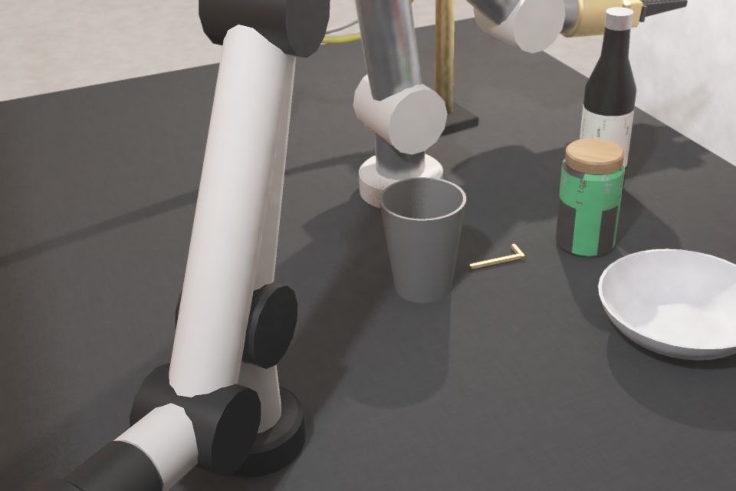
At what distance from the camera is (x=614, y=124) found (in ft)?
3.464

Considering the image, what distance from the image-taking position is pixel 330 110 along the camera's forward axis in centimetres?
137.6

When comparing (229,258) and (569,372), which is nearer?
(229,258)

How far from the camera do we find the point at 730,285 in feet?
2.988

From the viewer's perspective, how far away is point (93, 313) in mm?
955

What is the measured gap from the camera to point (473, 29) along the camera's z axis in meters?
1.656

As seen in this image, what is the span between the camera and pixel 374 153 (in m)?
1.245

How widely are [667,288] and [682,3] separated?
1.592 ft

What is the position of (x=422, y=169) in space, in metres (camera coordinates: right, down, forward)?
(0.068, -0.095, 1.115)

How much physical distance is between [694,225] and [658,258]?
148mm

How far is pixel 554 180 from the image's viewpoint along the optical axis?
1.161 meters

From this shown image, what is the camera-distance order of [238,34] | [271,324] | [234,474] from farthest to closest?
[234,474] → [271,324] → [238,34]

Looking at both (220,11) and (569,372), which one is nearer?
(220,11)

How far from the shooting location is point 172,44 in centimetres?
366.3

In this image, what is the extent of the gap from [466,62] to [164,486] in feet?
3.527

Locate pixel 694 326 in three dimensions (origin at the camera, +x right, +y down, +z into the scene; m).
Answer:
(0.327, 0.081, 0.891)

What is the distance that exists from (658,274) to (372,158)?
0.399 metres
